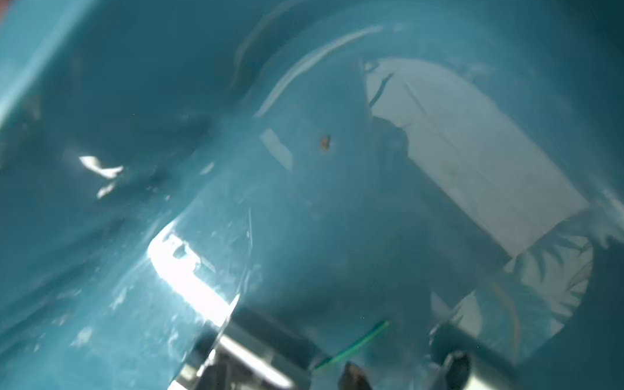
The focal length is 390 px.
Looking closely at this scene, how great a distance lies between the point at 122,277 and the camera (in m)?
0.105

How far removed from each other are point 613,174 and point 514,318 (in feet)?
0.128

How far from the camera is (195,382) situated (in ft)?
0.354

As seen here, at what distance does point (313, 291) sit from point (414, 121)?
0.047m

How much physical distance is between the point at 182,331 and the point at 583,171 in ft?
0.351

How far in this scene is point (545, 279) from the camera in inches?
4.04

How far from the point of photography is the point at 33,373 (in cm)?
11.3

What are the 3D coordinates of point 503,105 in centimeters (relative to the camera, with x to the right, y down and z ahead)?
(4.3, -2.0, 9.3)

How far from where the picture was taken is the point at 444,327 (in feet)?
0.351

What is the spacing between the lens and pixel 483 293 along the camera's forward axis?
10.4 centimetres

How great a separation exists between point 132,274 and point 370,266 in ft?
0.208

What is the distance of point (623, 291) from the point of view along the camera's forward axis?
0.102m

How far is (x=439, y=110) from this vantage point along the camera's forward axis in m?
0.093

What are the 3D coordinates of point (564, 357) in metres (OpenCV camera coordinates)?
(0.062, 0.037, 0.107)

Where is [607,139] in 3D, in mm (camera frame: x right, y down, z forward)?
(66, -12, 94)

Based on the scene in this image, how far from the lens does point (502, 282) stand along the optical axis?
103mm

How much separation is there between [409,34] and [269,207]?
51mm

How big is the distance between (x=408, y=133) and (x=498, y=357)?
0.059m
